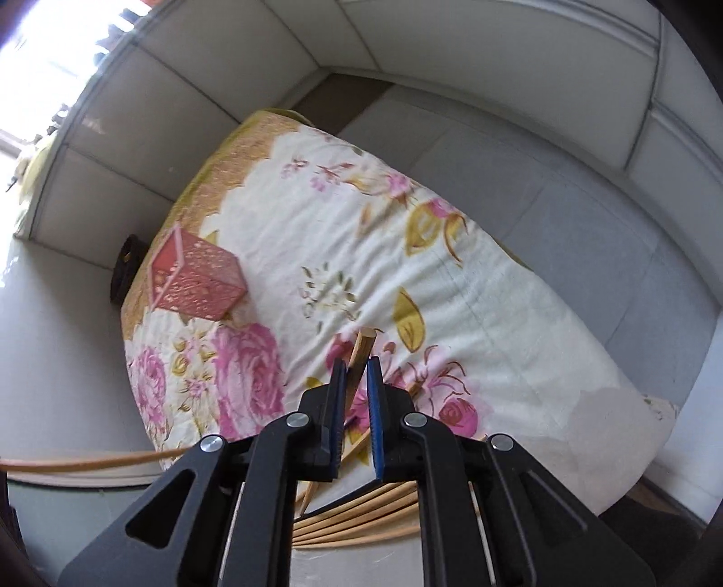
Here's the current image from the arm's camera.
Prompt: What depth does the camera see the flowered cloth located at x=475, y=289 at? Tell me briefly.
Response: The estimated depth of the flowered cloth located at x=475, y=289 from the camera is 0.202 m.

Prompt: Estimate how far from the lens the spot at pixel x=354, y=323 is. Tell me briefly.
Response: The spot at pixel x=354, y=323 lies at roughly 0.244 m from the camera.

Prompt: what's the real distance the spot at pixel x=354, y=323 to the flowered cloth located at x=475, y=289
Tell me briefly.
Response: Straight-line distance, the spot at pixel x=354, y=323 to the flowered cloth located at x=475, y=289: 0.106 m.

